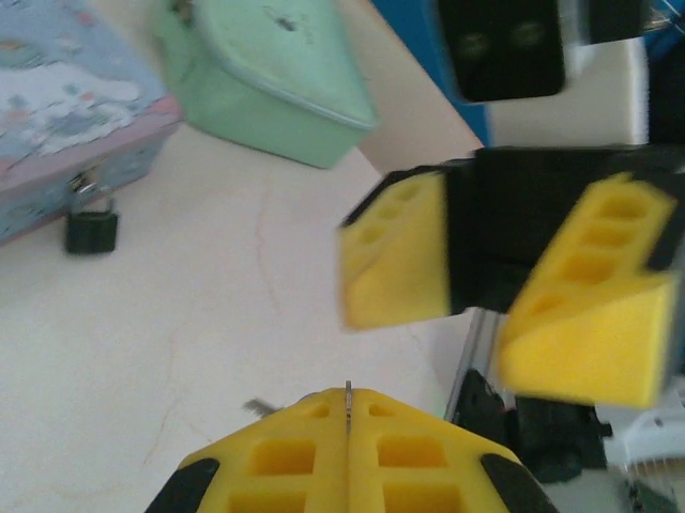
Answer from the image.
[request] which of the point at (193,219) and the pale-blue tin at (64,102) does the camera see from farther away
[reply] The point at (193,219)
[request] What's the distance to the padlock at (91,231) from the camera position?
[reply] About 28.6 centimetres
[request] Work out how far the point at (201,184) is from the camera's viewpoint.
[reply] About 39.9 centimetres
[request] Find the distance between the point at (362,403) and the camera.
[reply] About 8.2 centimetres
[request] If I'm looking through this camera, how far away is the point at (133,179)?
[reply] About 34.5 centimetres
[request] depth from camera for the point at (668,135)
[reply] About 17.5 centimetres
[request] From where this photo was taken, how far away is the point at (472,24)?
[reply] About 13.3 centimetres
